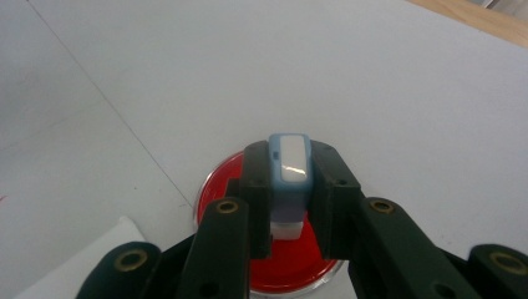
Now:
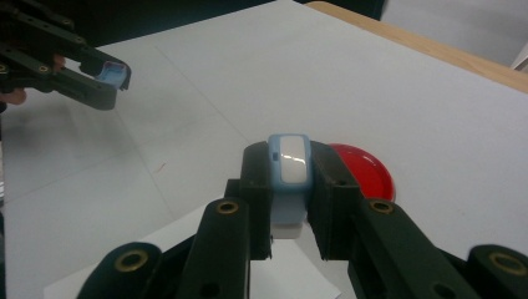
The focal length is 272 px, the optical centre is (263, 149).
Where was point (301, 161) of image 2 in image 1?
moved
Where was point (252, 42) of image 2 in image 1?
out of view
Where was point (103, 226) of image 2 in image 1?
out of view
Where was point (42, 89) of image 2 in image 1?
moved
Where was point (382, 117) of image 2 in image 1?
[339, 92]
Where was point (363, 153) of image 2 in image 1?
hidden
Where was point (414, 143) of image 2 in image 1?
[381, 130]
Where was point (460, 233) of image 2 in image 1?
hidden
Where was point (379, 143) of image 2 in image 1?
[333, 133]
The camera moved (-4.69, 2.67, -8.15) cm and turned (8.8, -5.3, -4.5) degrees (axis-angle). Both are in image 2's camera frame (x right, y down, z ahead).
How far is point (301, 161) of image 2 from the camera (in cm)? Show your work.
Same point in image 1: it moved, so can't triangulate
Depth ≈ 9.1 cm
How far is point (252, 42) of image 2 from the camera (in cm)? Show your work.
Same point in image 1: out of view, so can't triangulate
Depth ≈ 41.1 cm
